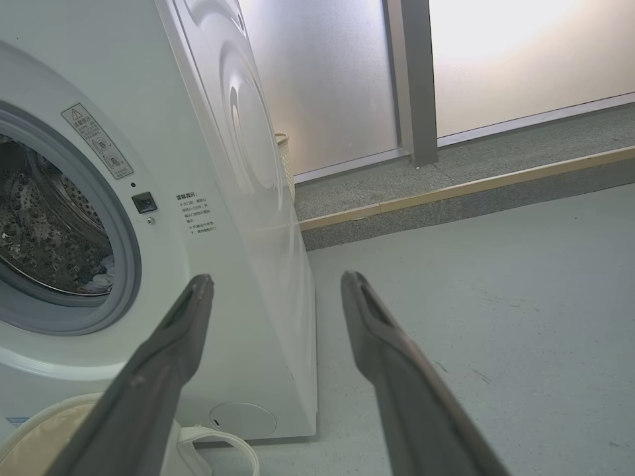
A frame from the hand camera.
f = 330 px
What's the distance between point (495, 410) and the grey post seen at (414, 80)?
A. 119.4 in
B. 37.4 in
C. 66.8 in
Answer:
B
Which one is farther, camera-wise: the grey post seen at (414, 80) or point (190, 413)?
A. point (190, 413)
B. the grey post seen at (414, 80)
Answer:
B
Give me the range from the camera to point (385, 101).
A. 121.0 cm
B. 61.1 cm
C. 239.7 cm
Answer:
A
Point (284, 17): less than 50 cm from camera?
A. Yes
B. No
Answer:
B
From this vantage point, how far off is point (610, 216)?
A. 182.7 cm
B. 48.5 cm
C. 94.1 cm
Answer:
C
